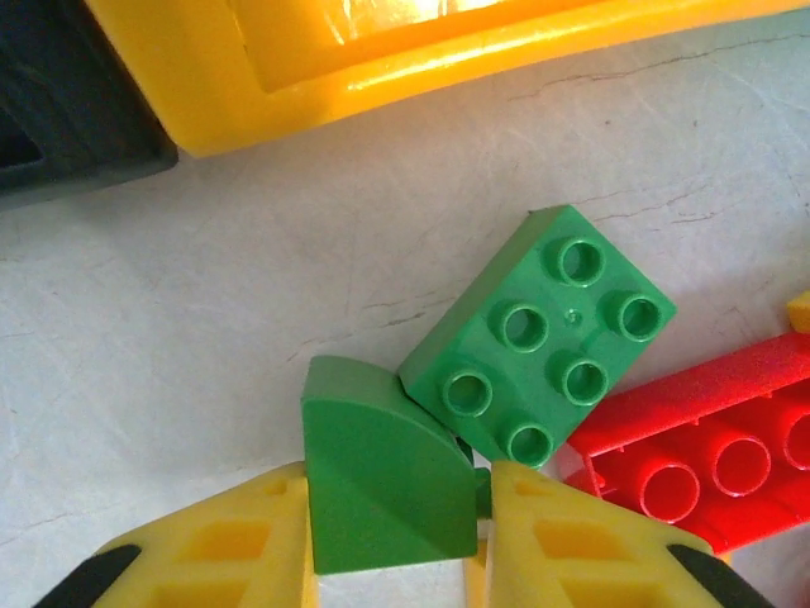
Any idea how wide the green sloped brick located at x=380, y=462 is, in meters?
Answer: 0.026 m
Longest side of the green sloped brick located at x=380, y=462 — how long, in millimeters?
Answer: 37 mm
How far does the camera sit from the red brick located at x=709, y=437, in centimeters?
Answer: 10.0 cm
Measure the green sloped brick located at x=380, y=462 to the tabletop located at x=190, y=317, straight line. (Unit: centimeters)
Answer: 5.5 cm
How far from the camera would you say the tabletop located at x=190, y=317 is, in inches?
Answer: 4.3 in
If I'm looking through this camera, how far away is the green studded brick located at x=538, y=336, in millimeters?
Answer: 93 mm
